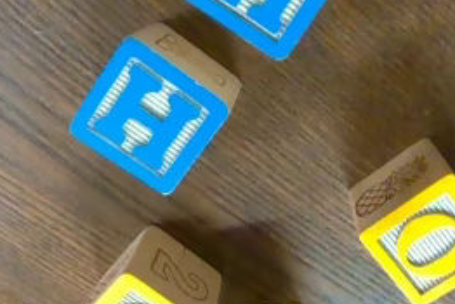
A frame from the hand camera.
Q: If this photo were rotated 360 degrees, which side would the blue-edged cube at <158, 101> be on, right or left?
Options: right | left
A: left
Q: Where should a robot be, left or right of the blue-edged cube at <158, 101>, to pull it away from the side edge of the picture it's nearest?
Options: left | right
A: right
